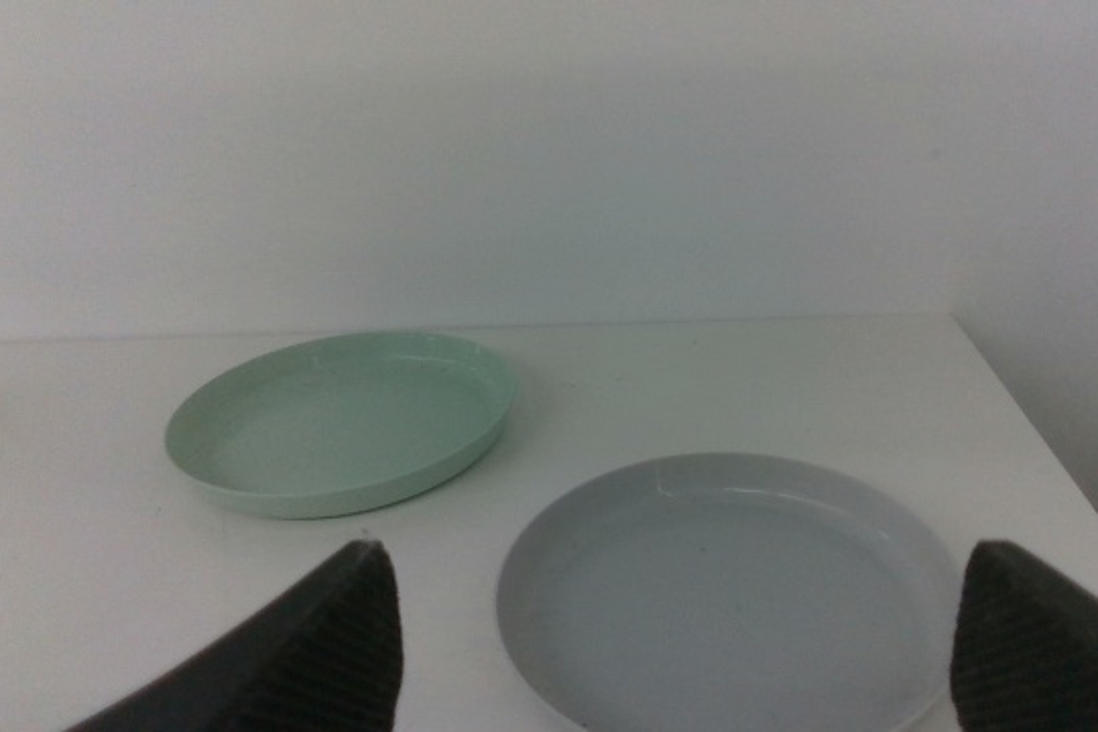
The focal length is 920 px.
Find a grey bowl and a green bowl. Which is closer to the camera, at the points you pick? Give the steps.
Grey bowl: at (728, 590), depth: about 39.0 cm
Green bowl: at (344, 423), depth: about 53.7 cm
Compare the depths: 39.0 < 53.7
Closer: grey bowl
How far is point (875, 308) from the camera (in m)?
0.65
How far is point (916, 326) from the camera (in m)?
0.64
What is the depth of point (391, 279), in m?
0.64
